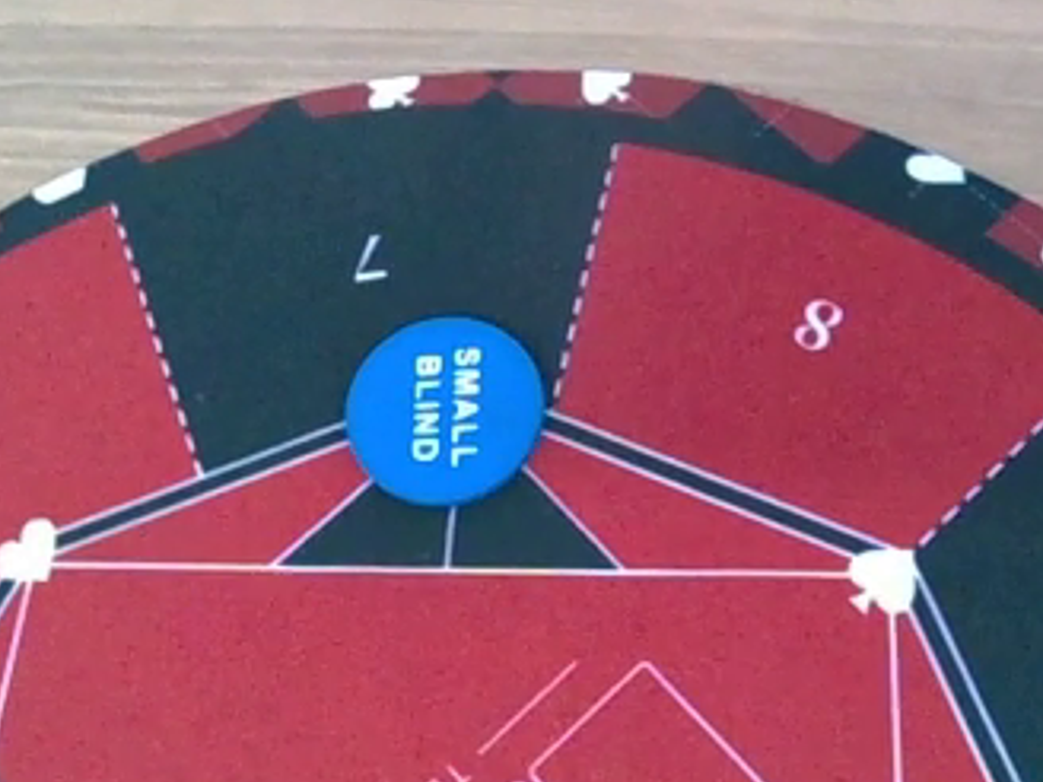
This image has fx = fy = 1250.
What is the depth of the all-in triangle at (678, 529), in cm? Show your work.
Physical span ≈ 1.8 cm
Opposite edges: (663, 568), (692, 498)
Span in pixels = √((692 − 663)² + (568 − 498)²) = 76 px
Depth = focal length × physical span ÷ span in pixels = 1250 × 1.8 ÷ 76 = 29.6 cm
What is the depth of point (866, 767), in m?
0.26
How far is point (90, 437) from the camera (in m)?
0.31
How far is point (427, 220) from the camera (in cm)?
32.9
